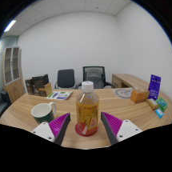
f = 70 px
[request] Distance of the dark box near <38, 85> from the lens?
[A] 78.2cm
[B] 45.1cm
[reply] B
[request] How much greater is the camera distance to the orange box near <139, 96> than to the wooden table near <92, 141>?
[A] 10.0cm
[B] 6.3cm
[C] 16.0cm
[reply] C
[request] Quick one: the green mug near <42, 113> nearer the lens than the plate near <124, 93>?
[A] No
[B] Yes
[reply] B
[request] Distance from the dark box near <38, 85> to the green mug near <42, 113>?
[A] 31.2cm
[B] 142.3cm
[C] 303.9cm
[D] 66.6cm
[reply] A
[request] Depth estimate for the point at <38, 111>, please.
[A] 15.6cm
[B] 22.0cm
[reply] B
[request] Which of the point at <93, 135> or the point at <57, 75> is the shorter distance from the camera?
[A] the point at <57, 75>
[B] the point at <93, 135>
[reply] B
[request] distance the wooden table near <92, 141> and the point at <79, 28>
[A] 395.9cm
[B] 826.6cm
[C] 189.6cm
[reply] C
